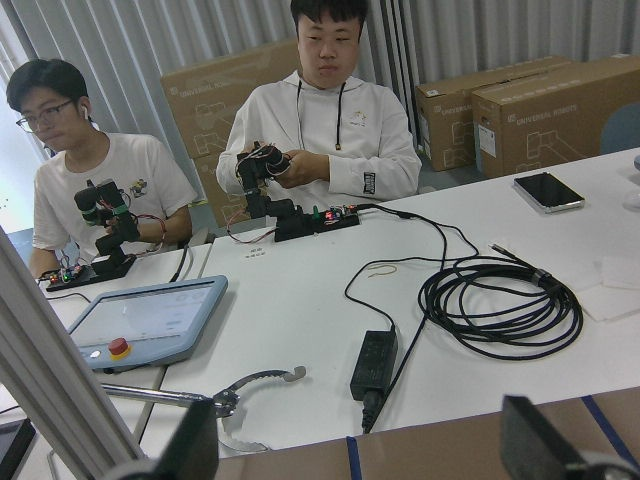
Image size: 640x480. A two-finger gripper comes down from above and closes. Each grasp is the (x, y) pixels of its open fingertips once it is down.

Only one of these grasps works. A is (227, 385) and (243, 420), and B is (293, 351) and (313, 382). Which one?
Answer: A

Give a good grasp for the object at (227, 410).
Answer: [[215, 405], [248, 394]]

